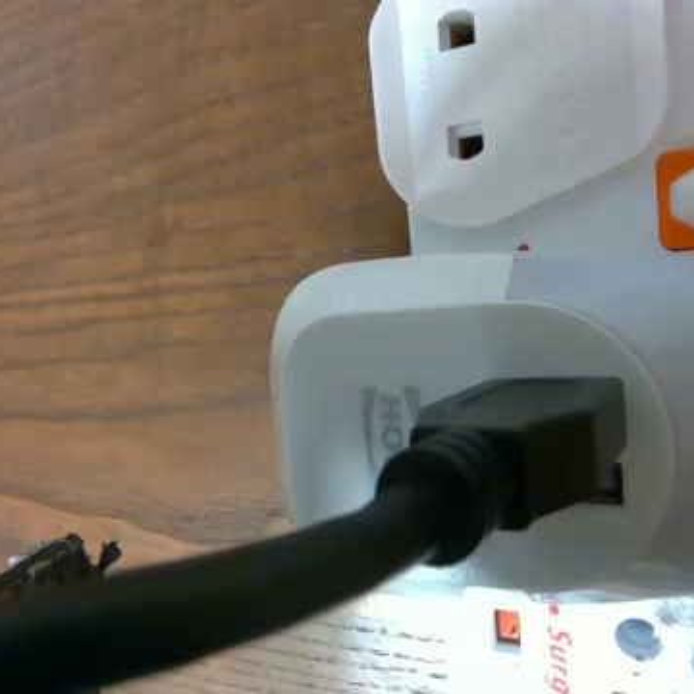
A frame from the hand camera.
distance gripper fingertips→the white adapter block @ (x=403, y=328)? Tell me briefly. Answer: The Euclidean distance from the gripper fingertips to the white adapter block @ (x=403, y=328) is 3.9 centimeters.
